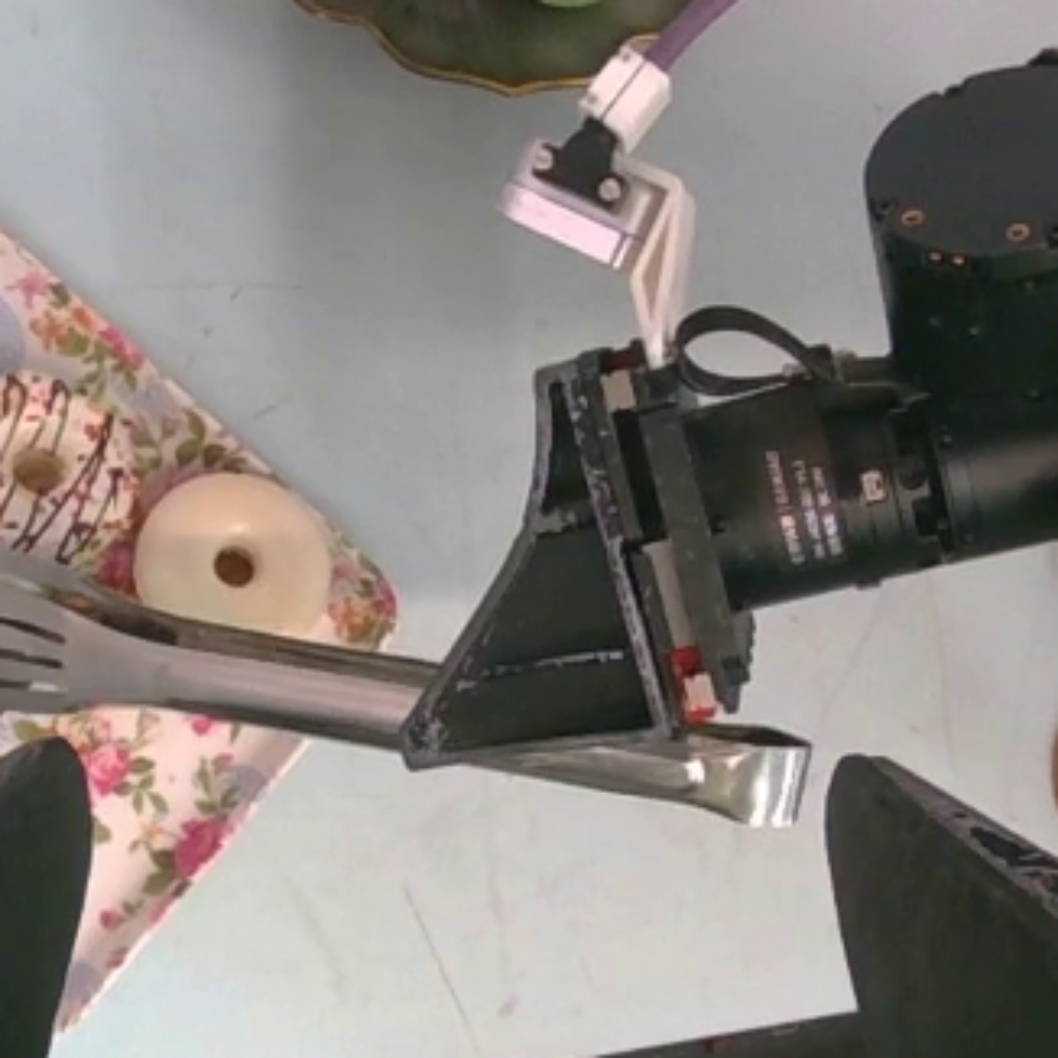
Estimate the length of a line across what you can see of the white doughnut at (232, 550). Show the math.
True size ~ 6.8 cm
Opposite edges: (141, 533), (333, 567)
Apparent size = sqrt((333 - 141)**2 + (567 - 533)**2) = 195 px
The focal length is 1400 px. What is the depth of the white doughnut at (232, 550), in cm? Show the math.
Depth = focal length * true size / apparent size = 1400 * 6.8 / 195 = 48.8 cm
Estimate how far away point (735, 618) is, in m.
0.36
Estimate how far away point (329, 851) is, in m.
0.52
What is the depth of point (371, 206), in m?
0.57
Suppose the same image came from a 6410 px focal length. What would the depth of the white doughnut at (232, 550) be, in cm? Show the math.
Depth = focal length * true size / apparent size = 6410 * 6.8 / 195 = 223.5 cm
